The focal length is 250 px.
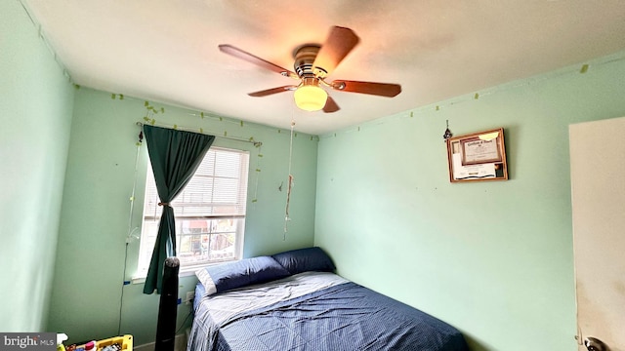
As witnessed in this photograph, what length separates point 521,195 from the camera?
171 cm

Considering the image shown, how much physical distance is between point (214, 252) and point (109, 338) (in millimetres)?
1047

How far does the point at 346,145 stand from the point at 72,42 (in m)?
2.51

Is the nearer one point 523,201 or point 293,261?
point 523,201

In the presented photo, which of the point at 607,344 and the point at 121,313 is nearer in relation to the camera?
the point at 607,344

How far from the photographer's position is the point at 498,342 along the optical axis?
5.78ft

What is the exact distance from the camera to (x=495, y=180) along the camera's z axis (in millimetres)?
1827

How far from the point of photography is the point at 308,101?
4.37 feet

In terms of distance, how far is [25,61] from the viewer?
119 centimetres

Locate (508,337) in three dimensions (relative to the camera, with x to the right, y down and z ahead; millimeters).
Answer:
(1369, 1137, 1717)

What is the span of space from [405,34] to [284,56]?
0.70m

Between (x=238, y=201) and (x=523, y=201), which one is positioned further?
(x=238, y=201)

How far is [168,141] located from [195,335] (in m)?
1.75

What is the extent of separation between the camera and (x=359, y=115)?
8.58 ft

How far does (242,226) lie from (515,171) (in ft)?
8.61

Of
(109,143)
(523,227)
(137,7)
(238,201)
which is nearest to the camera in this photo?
(137,7)

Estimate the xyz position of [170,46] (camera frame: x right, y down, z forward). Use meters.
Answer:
(-0.84, -0.77, 1.45)

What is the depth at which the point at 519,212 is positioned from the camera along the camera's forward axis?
1716 millimetres

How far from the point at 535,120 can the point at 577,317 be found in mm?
1189

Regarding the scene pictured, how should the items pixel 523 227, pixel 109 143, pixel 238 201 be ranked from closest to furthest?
1. pixel 523 227
2. pixel 109 143
3. pixel 238 201

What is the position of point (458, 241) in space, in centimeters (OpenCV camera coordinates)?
(119, 54, 201)

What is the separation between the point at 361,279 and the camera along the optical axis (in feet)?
9.09

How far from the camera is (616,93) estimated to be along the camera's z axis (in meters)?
1.38
